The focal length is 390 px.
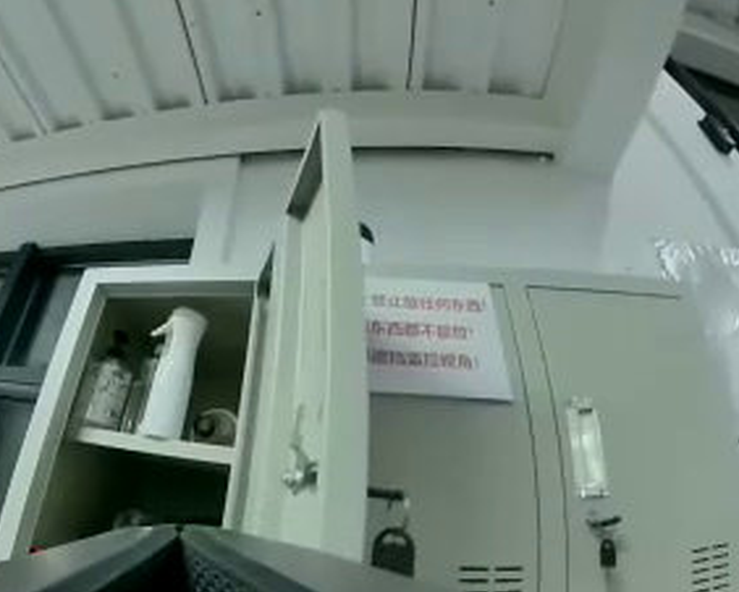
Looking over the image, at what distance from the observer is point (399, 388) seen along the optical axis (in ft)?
1.407

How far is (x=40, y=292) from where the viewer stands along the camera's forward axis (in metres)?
1.372

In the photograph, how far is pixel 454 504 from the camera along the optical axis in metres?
0.376

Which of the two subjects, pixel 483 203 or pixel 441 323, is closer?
pixel 441 323

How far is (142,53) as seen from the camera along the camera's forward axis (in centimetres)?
112.6

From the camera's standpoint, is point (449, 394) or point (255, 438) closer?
point (255, 438)

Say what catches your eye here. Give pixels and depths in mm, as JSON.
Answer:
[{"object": "notice", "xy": [436, 341], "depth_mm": 469}]

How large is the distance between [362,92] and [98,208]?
1.088m

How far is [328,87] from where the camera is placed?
138.7cm

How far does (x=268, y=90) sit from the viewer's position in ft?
4.422

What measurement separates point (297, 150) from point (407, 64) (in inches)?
18.86

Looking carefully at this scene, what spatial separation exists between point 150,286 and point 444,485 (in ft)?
1.431

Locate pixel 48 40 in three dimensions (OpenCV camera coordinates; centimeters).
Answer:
(-100.1, -97.2, 96.7)

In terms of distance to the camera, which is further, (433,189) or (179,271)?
(433,189)

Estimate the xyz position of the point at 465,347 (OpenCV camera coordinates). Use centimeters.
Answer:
(10.8, 5.5, 47.2)

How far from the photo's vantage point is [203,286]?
49.8 cm

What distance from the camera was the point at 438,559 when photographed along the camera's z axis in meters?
0.345

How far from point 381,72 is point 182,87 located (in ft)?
2.309
